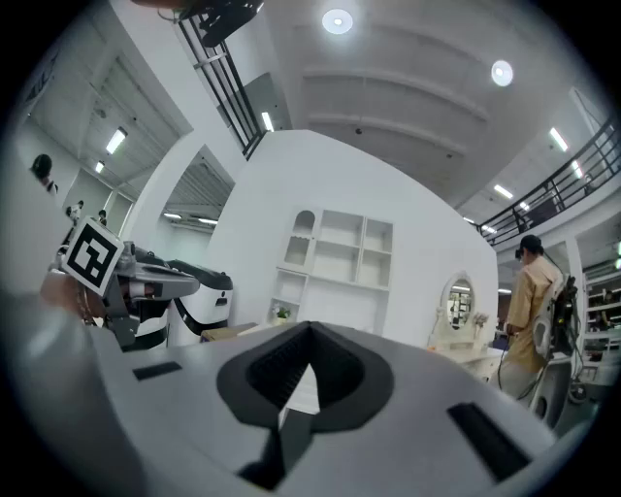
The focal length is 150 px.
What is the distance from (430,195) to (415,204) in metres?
0.35

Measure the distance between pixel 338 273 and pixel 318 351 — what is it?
1.35m

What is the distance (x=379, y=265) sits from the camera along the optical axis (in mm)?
1406

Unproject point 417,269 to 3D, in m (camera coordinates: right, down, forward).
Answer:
(1.102, 0.207, 1.357)

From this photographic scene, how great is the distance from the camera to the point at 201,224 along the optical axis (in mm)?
3862

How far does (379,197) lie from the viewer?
1.63 meters

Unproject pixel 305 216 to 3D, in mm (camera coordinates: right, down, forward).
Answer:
(-82, -308, 1343)

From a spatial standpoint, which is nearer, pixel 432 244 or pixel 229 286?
pixel 229 286

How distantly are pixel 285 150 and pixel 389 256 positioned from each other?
2.12 m

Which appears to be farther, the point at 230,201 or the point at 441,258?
the point at 230,201

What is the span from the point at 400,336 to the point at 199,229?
536.0 cm

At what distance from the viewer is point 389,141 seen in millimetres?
3694

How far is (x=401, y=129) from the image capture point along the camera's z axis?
3.39 metres

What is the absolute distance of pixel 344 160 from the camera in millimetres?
1850

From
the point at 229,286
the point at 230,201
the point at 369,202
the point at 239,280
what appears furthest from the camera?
the point at 230,201

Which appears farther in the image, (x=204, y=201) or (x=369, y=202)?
(x=204, y=201)

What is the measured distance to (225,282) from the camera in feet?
3.72

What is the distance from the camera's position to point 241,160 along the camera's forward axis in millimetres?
1900

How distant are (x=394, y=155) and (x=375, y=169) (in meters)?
3.10

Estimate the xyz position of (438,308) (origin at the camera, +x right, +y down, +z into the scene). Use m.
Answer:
(1.310, 0.616, 1.206)

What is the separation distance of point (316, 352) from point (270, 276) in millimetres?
1452

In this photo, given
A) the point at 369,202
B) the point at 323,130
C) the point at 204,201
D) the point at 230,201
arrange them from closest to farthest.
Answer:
the point at 369,202, the point at 230,201, the point at 204,201, the point at 323,130

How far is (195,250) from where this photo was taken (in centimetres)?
362.9
